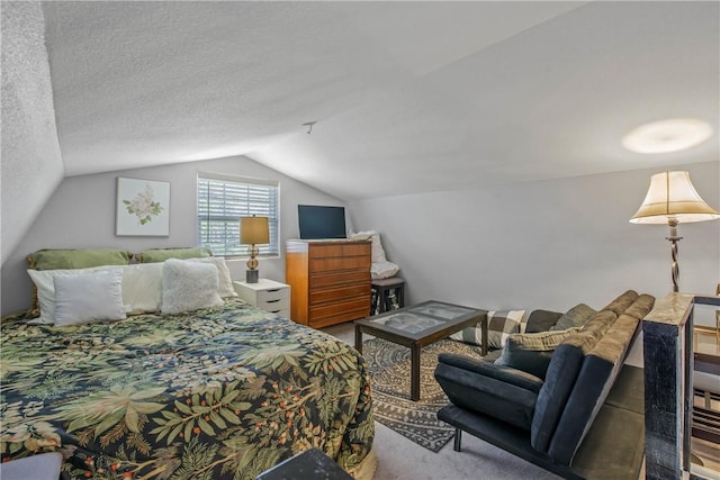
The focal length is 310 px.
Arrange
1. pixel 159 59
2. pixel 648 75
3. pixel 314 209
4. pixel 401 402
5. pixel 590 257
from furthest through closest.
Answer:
pixel 314 209
pixel 590 257
pixel 401 402
pixel 648 75
pixel 159 59

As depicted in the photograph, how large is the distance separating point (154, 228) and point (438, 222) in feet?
10.7

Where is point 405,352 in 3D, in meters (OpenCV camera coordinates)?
(0.48, 1.17, 3.22)

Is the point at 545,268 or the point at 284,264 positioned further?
the point at 284,264

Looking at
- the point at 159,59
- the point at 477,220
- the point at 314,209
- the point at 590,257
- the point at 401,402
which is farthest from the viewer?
the point at 314,209

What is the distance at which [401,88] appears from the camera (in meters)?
2.21

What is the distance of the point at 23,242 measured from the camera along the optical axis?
2.54 meters

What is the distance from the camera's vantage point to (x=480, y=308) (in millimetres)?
3797

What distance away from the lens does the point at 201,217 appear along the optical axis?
3629mm

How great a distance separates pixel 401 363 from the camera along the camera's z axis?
2.97 meters

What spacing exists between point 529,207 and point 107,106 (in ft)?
11.5

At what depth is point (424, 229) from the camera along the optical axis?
4230 millimetres

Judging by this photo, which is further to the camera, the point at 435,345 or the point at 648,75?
the point at 435,345

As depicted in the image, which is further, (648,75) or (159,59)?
(648,75)

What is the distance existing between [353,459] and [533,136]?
258cm

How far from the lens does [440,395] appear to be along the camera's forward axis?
241cm

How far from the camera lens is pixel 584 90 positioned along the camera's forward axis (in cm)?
192

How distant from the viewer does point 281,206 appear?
4270 millimetres

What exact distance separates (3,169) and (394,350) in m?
3.08

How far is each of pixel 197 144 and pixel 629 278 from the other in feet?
12.9

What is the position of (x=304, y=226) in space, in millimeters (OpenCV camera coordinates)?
(-789, -191, 4375)

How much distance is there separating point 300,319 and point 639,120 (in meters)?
3.66

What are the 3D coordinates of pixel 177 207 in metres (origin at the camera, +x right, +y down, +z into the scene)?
(-2.02, -0.36, 3.41)
